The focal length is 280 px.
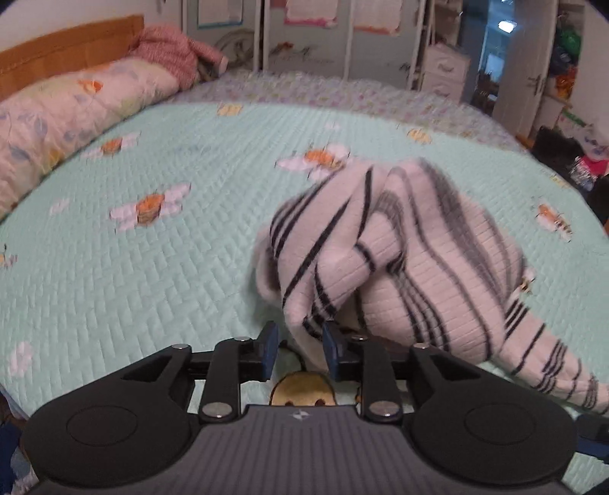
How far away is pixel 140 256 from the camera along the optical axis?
33.4cm

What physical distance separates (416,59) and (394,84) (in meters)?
0.319

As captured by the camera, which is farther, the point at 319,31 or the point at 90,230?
the point at 319,31

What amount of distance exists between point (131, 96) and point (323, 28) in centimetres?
178.8

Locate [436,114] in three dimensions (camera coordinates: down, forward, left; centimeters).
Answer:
(-60.2, 97.3, -57.5)

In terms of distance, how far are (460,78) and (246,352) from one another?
2.640 m

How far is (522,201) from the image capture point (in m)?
0.516

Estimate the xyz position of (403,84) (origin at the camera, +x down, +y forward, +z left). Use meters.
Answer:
(-1.476, 1.960, -0.883)

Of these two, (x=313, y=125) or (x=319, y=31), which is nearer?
(x=313, y=125)

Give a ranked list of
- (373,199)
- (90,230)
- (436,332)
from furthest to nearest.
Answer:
(90,230), (373,199), (436,332)

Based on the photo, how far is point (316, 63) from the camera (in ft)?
6.387

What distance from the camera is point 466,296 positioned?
0.644ft

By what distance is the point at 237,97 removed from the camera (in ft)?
3.057

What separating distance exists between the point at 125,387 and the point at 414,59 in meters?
2.606

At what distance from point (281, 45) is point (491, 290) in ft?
8.072

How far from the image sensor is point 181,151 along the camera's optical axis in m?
0.566

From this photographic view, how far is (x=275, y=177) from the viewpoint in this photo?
1.593 feet

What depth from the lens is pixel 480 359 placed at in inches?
7.04

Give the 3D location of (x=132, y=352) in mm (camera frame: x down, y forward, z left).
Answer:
(96, 240, 171)

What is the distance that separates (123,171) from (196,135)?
215mm

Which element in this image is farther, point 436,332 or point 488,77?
point 488,77

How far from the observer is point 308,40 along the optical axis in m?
1.807

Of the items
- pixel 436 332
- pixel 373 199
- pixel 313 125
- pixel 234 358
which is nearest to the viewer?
pixel 234 358
